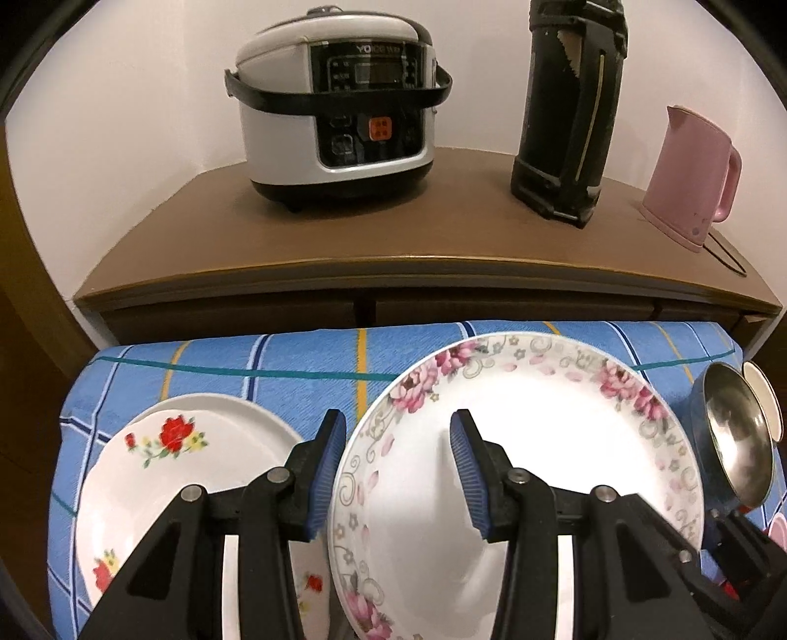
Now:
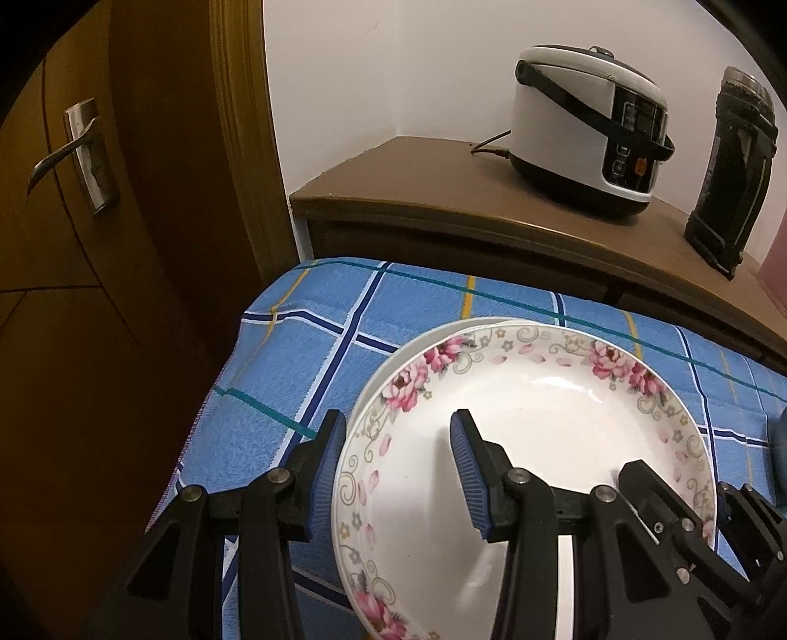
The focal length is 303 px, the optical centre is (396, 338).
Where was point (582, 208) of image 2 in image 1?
[328, 208]
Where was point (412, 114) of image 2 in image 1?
[210, 145]
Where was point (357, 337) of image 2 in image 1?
[97, 434]
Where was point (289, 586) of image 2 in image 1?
on the gripper
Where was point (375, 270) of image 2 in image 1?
[117, 359]
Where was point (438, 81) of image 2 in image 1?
[227, 104]
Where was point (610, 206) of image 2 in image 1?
[354, 194]
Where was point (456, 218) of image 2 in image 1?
[168, 284]
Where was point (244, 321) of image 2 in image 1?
[61, 422]
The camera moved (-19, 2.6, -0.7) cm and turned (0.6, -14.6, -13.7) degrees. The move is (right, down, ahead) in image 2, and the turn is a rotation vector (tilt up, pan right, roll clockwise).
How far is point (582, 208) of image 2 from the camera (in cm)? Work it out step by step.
Match in image 1: (328, 208)
Lens distortion: too large to triangulate
Depth ≈ 29.2 cm
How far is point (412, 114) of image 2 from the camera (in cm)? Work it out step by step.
Match in image 1: (210, 145)
Lens distortion: too large to triangulate
Depth ≈ 51.4 cm
